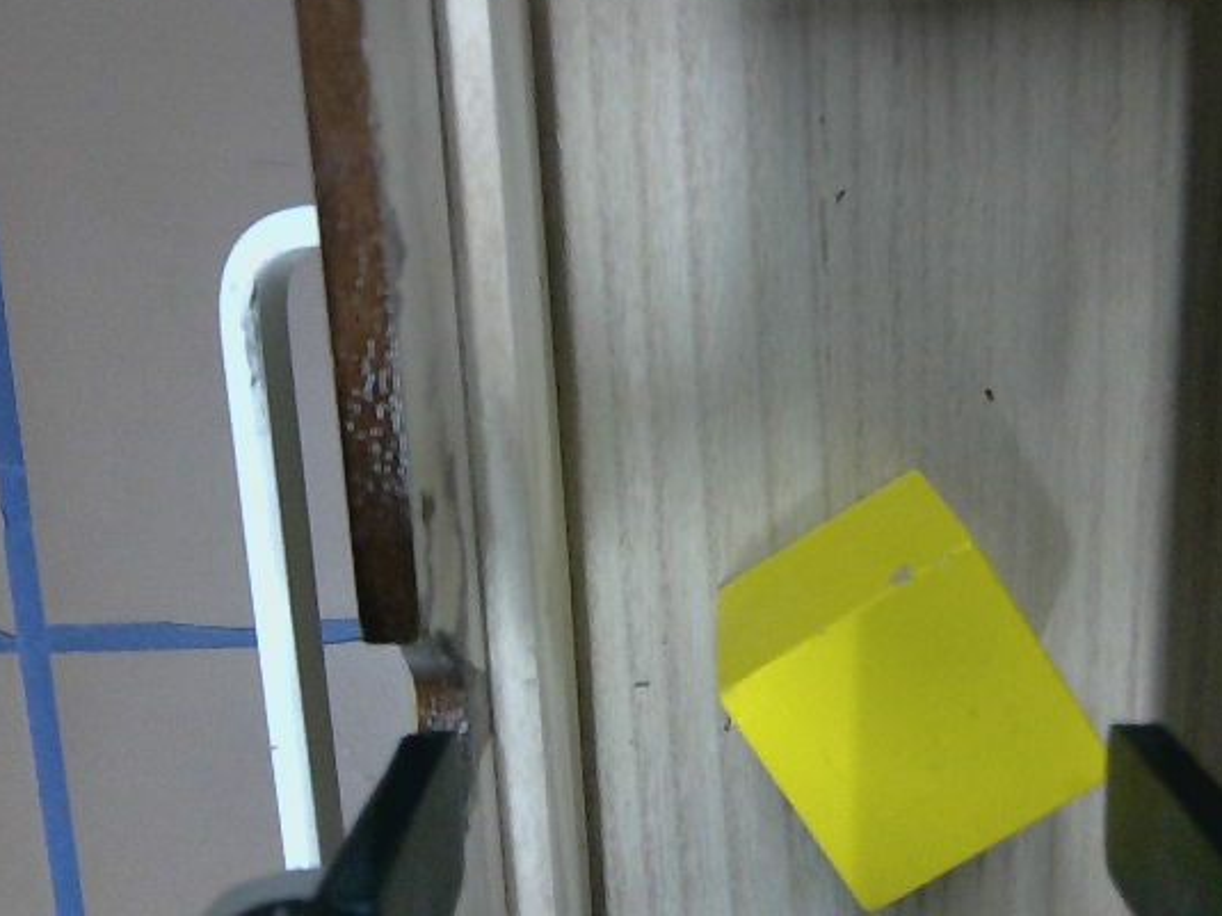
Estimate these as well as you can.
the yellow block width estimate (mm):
53
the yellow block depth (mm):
191
